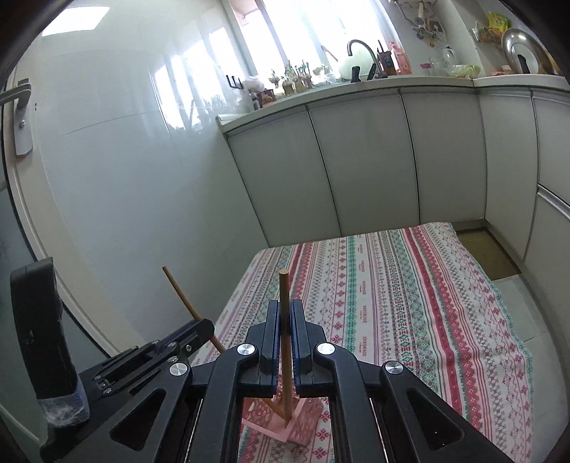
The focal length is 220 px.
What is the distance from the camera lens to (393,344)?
0.30 metres

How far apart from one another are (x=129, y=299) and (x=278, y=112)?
2.874 ft

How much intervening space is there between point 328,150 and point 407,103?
0.42m

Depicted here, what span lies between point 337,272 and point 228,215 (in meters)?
0.57

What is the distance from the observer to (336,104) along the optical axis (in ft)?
2.40

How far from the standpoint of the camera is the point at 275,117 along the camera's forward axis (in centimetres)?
82.1

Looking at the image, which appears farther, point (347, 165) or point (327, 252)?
point (347, 165)

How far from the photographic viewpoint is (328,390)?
0.210 ft

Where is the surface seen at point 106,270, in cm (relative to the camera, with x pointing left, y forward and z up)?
(41.8, 38.3, -4.6)

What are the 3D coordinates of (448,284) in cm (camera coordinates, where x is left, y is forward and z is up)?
(-32.0, 34.3, -6.8)

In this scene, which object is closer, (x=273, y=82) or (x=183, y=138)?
(x=183, y=138)

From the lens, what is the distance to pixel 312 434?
217 mm

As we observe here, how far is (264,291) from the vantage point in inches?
20.64

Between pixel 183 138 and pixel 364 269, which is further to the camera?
pixel 183 138

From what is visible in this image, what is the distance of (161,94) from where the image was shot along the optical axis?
1.759ft

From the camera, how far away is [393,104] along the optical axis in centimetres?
66.8

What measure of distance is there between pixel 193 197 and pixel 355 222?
72.1cm
